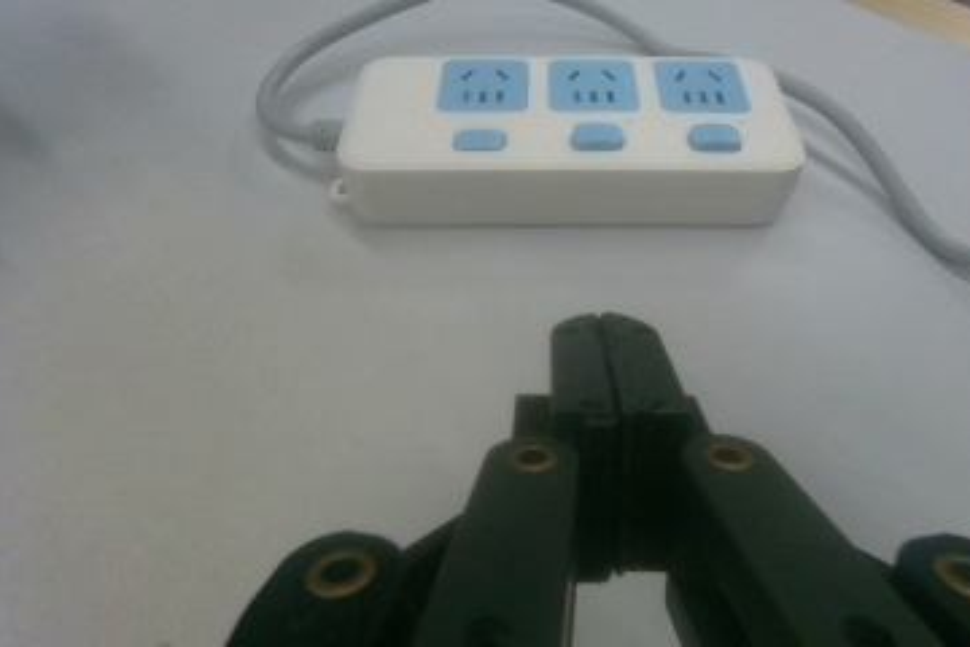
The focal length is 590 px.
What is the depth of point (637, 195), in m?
0.211
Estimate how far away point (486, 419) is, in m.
0.179
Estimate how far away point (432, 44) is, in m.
0.297
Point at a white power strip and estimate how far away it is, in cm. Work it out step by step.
Location: (637, 141)
Edge pixels: (340, 140), (798, 140)
Span in pixels = 798 - 340 = 458 px
Physical span ≈ 16.5 cm
Distance = focal length · physical span / span in pixels = 590 · 16.5 / 458 = 21.3 cm
